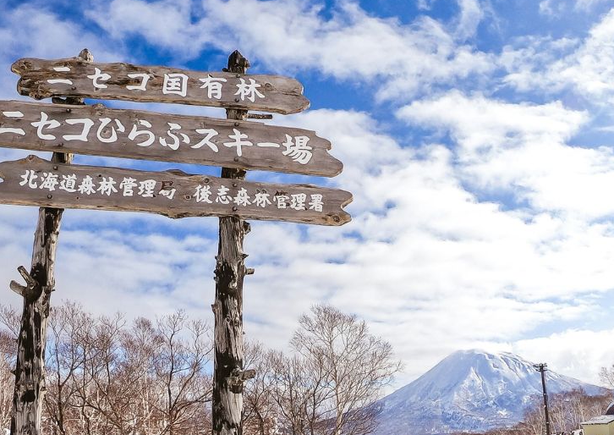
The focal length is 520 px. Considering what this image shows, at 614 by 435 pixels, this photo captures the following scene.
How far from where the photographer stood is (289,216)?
6403 mm

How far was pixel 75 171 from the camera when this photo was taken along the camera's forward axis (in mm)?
6241

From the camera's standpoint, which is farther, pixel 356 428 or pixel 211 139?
pixel 356 428

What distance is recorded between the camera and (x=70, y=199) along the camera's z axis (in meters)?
6.13

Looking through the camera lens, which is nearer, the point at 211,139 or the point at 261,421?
the point at 211,139

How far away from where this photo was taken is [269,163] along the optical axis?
6.50 m

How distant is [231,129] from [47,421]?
28384 millimetres

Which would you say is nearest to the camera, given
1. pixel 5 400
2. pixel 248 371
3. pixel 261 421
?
pixel 248 371

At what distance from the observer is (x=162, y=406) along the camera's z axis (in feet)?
102

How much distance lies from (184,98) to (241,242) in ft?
6.49

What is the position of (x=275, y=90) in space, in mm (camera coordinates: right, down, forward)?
(-408, -1663, 6786)

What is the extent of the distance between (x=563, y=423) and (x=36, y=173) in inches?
3397

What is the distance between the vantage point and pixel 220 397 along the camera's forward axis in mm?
5774

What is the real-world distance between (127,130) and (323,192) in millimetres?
2520

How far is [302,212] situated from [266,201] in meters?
0.46

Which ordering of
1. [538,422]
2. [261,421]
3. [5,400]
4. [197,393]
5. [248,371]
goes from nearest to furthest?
[248,371]
[261,421]
[197,393]
[5,400]
[538,422]

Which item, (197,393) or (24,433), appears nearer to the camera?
(24,433)

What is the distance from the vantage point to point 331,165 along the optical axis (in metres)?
6.63

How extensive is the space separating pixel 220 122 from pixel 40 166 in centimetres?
216

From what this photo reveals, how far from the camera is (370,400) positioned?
93.0ft

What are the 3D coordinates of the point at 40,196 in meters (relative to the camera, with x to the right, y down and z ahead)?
(-3.08, -0.24, 6.11)

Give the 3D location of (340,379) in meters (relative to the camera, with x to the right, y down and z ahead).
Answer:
(1.80, 8.63, 27.25)

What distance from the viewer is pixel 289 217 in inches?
252
